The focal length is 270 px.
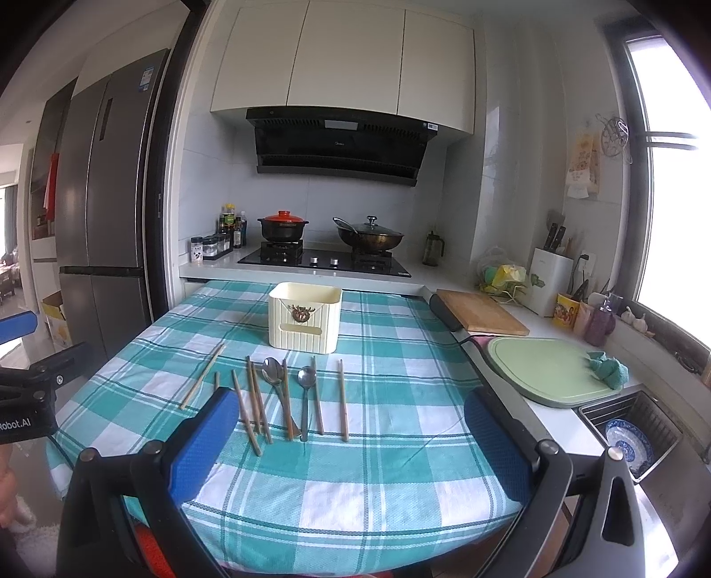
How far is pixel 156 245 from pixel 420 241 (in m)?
1.412

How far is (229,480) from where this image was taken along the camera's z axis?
0.283 metres

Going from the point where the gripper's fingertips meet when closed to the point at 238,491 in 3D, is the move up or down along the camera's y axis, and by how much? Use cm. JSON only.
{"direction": "down", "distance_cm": 19.9}

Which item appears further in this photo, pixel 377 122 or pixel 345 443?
pixel 377 122

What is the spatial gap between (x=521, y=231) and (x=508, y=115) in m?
0.574

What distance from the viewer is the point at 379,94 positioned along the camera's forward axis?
958 millimetres

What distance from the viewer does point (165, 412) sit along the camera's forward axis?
1.203 feet

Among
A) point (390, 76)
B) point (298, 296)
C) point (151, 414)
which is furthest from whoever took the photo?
point (390, 76)

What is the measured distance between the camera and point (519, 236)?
100.7 centimetres

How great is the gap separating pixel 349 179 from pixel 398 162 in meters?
0.313

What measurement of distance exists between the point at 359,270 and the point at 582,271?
94.7 centimetres

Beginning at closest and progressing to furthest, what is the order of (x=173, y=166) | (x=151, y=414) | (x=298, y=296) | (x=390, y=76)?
(x=151, y=414) < (x=298, y=296) < (x=173, y=166) < (x=390, y=76)

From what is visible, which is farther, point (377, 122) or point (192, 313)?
point (377, 122)

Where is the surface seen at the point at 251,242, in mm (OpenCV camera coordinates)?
(-598, -395, 1547)

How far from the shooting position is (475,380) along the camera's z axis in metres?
0.572

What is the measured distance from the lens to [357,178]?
139.4cm

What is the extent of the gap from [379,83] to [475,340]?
1.163 metres

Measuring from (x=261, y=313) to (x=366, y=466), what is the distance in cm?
58.3

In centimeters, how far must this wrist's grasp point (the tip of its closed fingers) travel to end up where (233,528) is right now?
27.7

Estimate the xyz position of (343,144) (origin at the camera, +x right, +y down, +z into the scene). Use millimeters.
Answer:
(-38, -837, 1229)

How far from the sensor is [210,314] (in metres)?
0.753

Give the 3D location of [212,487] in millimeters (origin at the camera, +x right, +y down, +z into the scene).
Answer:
(-179, 234, 263)

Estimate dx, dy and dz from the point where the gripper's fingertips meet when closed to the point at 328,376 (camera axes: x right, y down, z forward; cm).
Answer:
(-4.6, 10.6, 42.0)

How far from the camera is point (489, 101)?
2.825 feet

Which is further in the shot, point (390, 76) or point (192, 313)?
point (390, 76)

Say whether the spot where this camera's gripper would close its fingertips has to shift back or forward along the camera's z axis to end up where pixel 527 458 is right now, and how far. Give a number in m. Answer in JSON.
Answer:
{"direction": "back", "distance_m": 0.069}

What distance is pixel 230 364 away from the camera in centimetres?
54.0
